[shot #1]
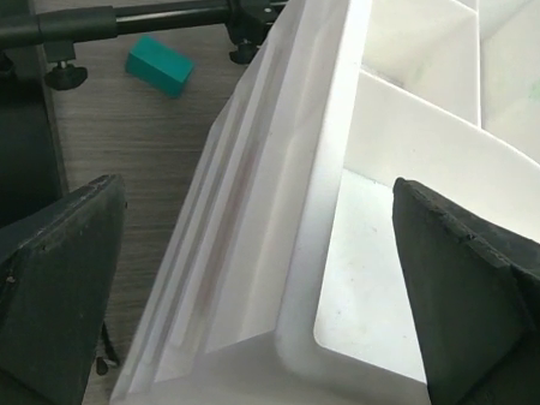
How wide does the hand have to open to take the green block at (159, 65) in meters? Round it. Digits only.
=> 0.04
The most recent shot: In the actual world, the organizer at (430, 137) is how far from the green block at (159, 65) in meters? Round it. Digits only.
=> 0.28
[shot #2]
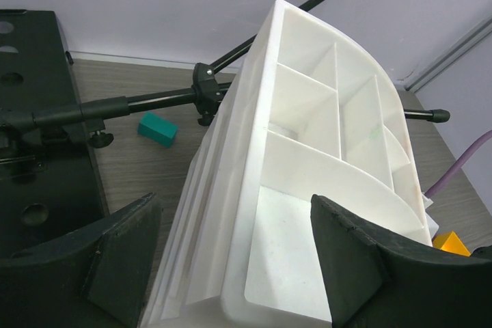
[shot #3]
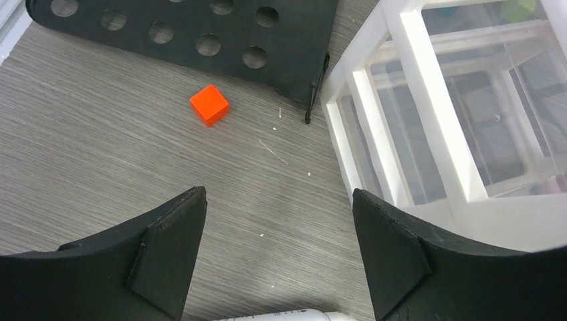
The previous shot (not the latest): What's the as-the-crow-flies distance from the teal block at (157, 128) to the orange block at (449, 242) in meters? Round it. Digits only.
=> 0.56
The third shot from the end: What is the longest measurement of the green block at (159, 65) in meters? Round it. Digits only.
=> 0.05
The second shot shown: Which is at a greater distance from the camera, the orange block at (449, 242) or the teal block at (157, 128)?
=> orange block
